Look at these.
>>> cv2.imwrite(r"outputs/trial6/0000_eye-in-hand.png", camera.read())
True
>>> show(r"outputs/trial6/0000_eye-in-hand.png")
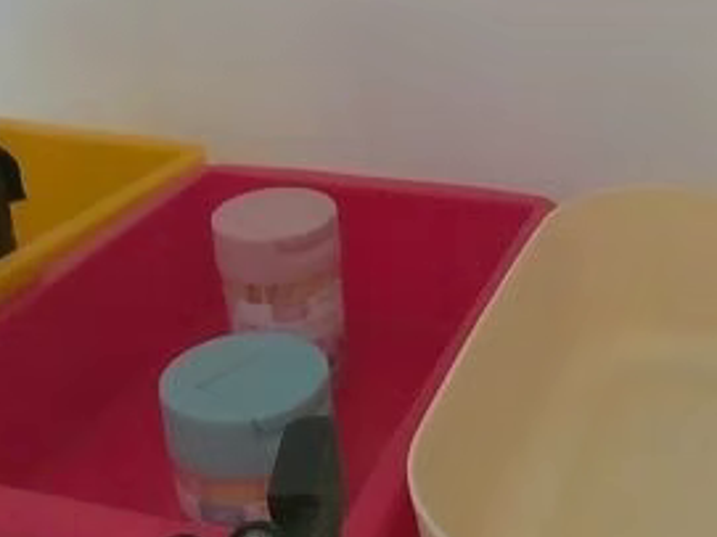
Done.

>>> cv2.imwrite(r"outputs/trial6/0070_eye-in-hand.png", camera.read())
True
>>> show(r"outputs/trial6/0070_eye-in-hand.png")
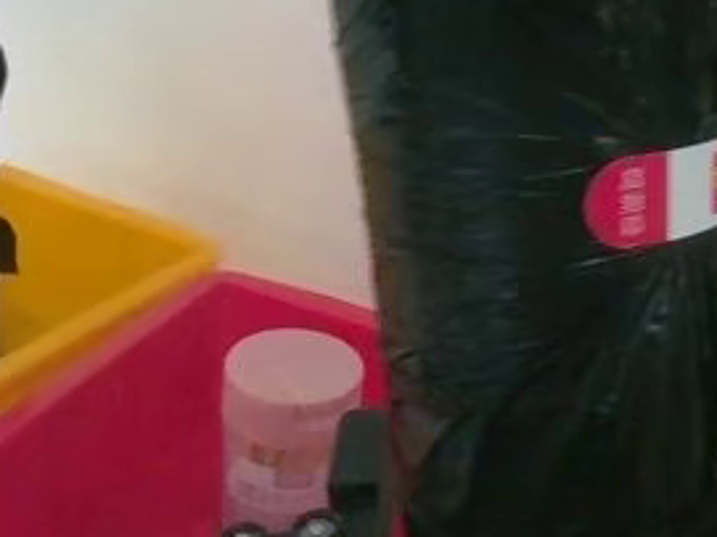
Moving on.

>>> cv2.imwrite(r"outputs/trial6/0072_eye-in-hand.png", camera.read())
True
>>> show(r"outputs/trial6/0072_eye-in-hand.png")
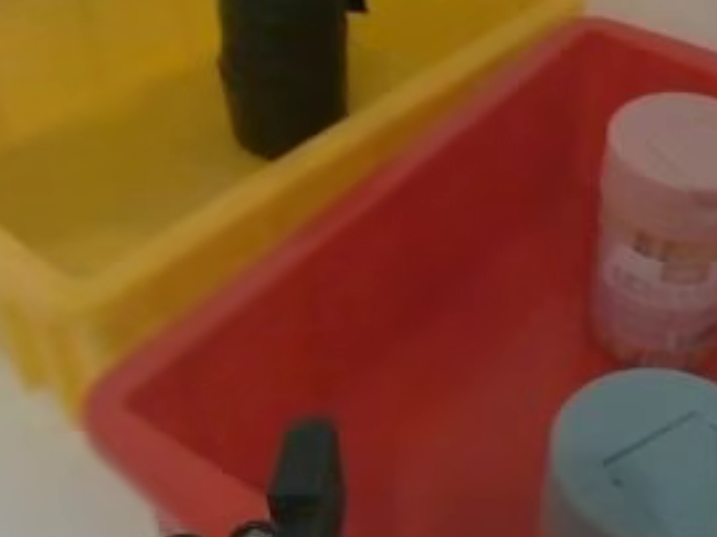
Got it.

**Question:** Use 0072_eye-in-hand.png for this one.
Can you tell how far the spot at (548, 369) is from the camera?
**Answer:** About 332mm.

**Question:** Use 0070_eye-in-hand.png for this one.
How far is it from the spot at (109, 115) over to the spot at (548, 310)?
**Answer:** It comes to 492mm.

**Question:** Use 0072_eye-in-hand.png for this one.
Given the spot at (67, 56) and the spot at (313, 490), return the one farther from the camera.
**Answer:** The spot at (67, 56), by depth.

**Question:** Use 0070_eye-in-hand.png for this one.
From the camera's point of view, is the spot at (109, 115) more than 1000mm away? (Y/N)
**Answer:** N.

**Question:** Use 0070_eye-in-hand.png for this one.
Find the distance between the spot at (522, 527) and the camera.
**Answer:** Close to 122mm.

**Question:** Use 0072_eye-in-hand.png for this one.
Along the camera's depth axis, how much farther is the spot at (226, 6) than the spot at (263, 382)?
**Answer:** It's 94mm deeper.

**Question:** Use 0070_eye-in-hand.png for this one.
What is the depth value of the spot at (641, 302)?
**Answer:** Estimated at 107mm.

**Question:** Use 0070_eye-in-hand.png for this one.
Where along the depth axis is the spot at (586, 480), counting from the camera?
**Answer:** About 117mm from the camera.

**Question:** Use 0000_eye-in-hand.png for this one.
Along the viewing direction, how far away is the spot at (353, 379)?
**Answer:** Roughly 454mm.

